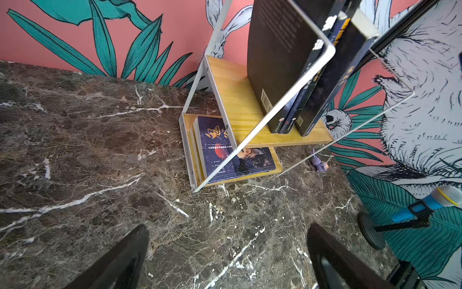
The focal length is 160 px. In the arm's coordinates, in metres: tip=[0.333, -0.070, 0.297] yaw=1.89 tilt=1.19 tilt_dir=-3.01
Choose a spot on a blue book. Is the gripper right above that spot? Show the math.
Blue book: pixel (252, 160)
Where the gripper would land: (161, 264)
Gap right in the image ≈ 0.169 m
Gap up in the image ≈ 0.206 m
Image right, in the arm's axes = (cos(yaw), sin(yaw)) = (cos(1.89), sin(1.89)) = (-0.314, 0.949)
Image up, in the arm's axes = (-sin(yaw), cos(yaw)) = (-0.949, -0.314)
Move = gap right × image right + gap up × image up = 0.169 × (-0.314, 0.949) + 0.206 × (-0.949, -0.314) = (-0.249, 0.096) m
Target = tip + move = (0.333, -0.070) + (-0.249, 0.096) = (0.084, 0.026) m
Distance to move = √((-0.249)² + 0.096²) = 0.267 m
Lined up (within 0.02 m)? 0.267 ≥ 0.02, so no
